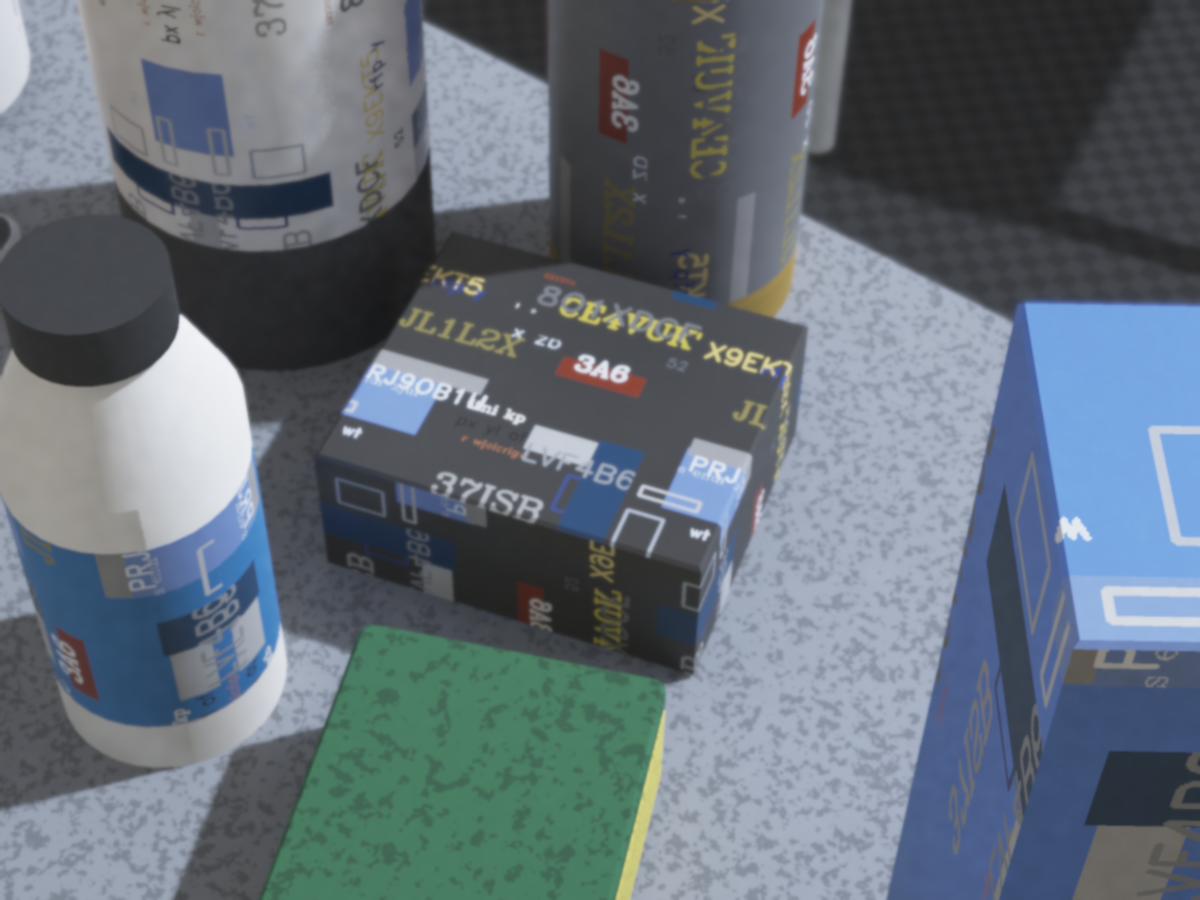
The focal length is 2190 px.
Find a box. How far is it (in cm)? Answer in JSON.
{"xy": [564, 449], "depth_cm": 46.4}
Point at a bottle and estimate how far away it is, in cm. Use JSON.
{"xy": [134, 499], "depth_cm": 39.2}
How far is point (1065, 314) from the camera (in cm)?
29.7
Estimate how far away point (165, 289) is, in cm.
37.9
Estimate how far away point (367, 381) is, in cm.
47.7
